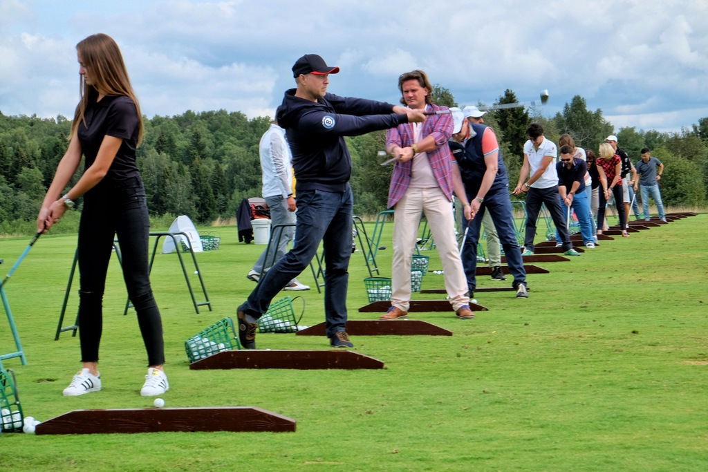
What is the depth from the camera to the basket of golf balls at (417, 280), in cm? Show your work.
Edges: (416, 270), (416, 292)
Actual size across the line of sight ≈ 28.5 cm
Apparent size = 292 − 270 = 22 px
Focal length ≈ 860 px
Depth = focal length × actual size ÷ apparent size = 860 × 28.5 ÷ 22 = 1114.1 cm
